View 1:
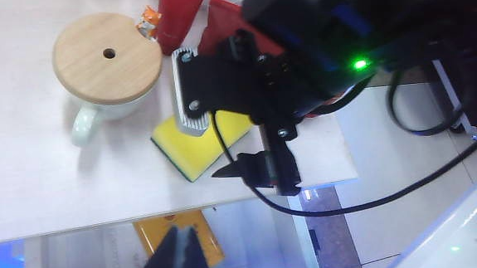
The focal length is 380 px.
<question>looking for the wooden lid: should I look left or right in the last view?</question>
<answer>Left.</answer>
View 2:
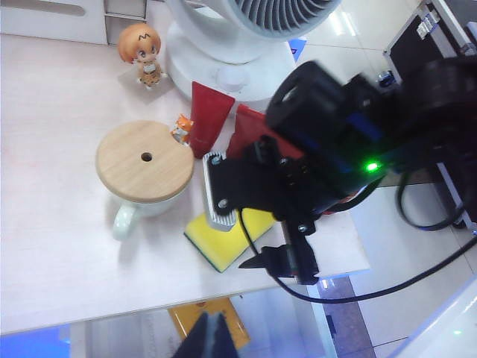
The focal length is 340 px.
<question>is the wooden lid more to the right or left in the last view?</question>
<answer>Left.</answer>
